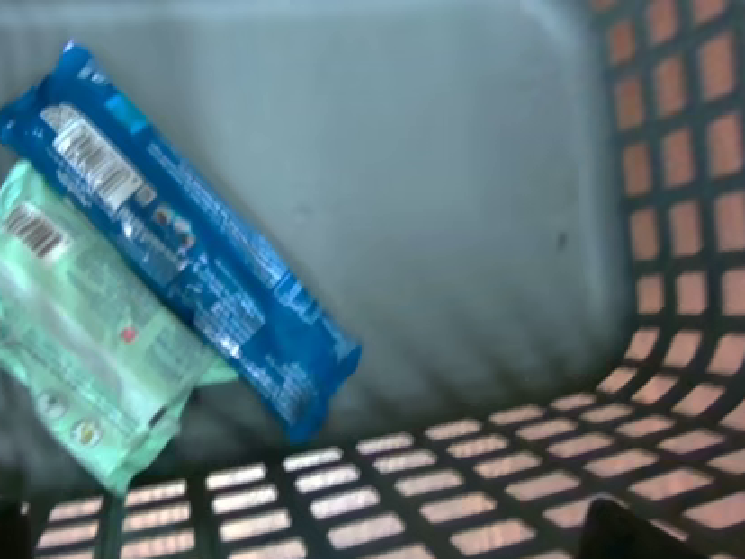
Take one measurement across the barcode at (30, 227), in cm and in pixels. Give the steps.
Physical size ~ 2.7 cm
Edge pixels: (11, 211), (59, 251)
Size in the image = sqrt((59 - 11)**2 + (251 - 211)**2) = 62 px
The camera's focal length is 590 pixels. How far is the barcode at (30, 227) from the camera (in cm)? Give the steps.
Depth = focal length * physical size / size in the image = 590 * 2.7 / 62 = 25.7 cm
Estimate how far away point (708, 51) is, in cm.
26.7
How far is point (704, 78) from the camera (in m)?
0.271
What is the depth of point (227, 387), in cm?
28.6
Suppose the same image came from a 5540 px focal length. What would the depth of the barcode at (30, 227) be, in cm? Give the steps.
Depth = focal length * physical size / size in the image = 5540 * 2.7 / 62 = 241.3 cm
